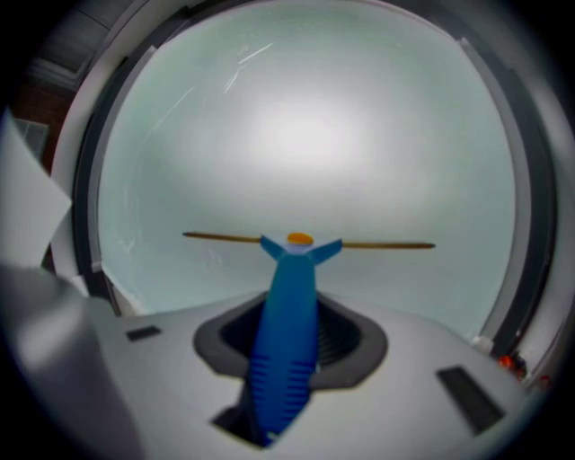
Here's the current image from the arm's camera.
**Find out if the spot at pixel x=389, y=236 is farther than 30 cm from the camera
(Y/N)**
N

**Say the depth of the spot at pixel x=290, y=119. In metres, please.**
Close to 0.157 m.

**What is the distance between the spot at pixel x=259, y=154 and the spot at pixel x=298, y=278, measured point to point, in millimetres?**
Around 160 mm, point to point.

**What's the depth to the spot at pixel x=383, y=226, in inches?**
Somewhere near 6.0 in.

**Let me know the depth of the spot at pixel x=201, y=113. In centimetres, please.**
Roughly 17.4 cm.

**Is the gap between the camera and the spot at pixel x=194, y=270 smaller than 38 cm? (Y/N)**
Y

